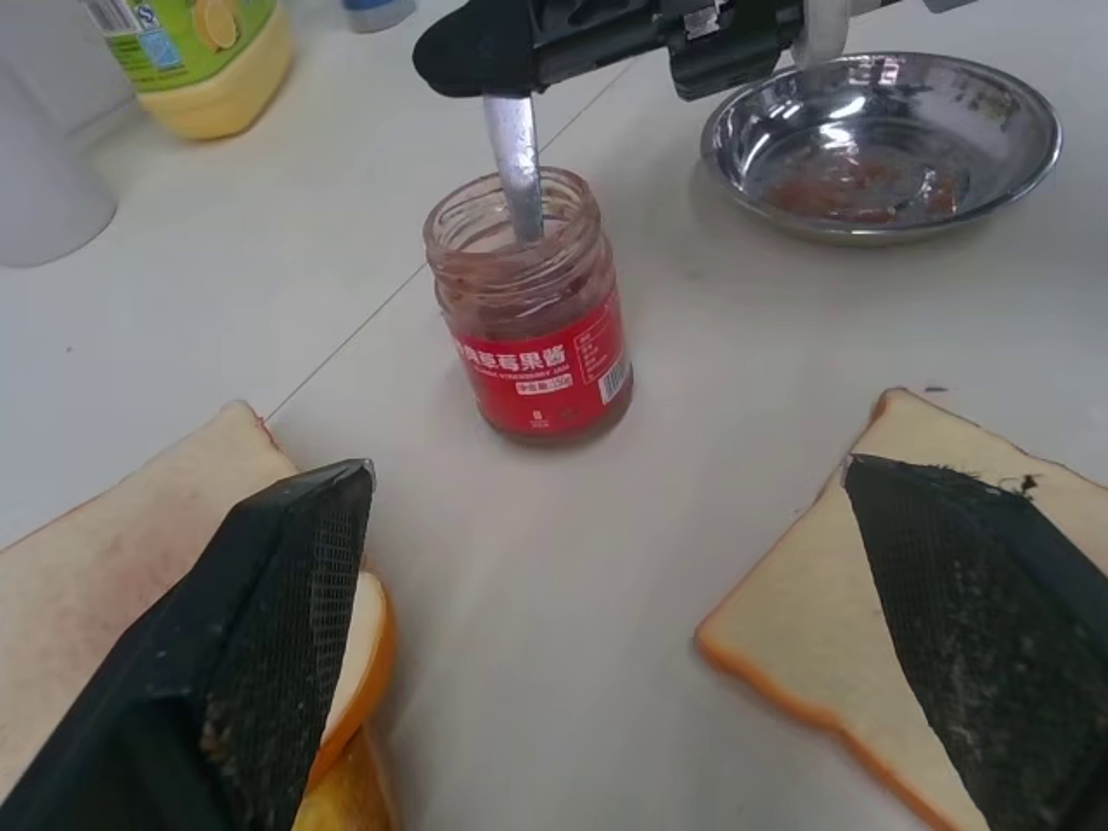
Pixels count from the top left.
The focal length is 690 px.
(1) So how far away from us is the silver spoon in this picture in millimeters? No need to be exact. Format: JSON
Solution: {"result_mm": 198}
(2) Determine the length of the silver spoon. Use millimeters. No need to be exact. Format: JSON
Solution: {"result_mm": 40}
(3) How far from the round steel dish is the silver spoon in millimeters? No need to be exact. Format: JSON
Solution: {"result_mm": 216}
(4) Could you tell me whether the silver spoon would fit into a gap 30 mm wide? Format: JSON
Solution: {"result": true}
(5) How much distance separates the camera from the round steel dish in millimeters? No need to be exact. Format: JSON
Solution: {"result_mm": 319}
